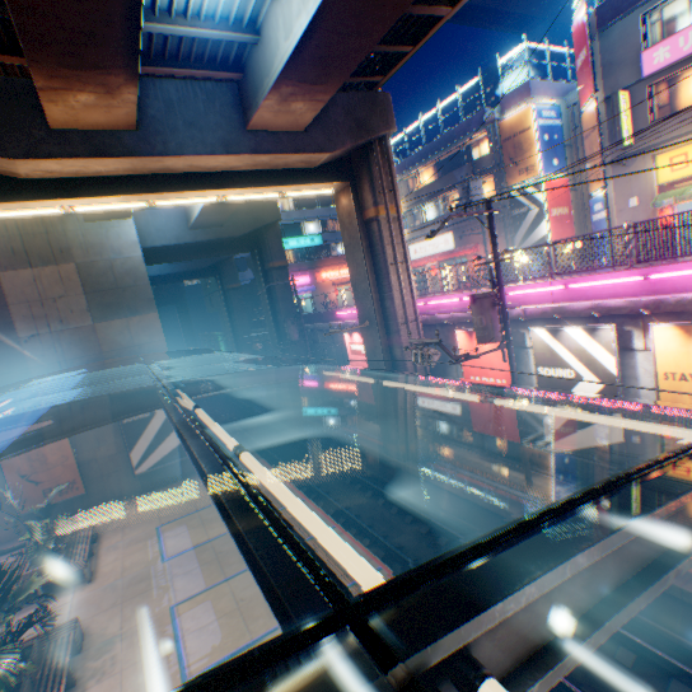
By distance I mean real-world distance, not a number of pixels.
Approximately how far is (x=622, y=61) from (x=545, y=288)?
14.1 metres

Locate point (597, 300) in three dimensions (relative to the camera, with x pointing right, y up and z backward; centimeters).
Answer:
(753, 134, -1215)

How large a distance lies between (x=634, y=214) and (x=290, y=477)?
22213 mm

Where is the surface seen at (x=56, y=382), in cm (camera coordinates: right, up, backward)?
(-873, -111, -1235)

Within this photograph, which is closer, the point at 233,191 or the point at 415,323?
the point at 233,191

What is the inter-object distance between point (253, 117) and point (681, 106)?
18990 mm

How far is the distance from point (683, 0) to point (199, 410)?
83.8 feet

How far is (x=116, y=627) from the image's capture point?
11563 mm

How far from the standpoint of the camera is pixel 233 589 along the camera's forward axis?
1216 centimetres

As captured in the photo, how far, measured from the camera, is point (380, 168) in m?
16.4

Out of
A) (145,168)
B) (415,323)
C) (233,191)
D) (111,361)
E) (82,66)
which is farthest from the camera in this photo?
(111,361)

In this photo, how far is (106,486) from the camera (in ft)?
67.7

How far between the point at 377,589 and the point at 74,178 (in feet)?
49.9

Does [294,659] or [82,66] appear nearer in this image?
[294,659]

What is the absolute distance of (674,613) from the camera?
925cm

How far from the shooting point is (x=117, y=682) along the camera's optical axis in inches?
381

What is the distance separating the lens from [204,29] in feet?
34.8

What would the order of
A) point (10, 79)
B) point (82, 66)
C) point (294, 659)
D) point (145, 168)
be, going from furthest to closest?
point (145, 168) > point (10, 79) > point (82, 66) > point (294, 659)

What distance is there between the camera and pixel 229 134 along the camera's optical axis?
1330 centimetres

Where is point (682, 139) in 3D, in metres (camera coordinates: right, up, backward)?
(14.85, 9.10, -18.02)

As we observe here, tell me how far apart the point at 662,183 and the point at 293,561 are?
24.6m

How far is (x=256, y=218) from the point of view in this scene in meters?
27.8

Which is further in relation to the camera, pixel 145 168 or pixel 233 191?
pixel 233 191
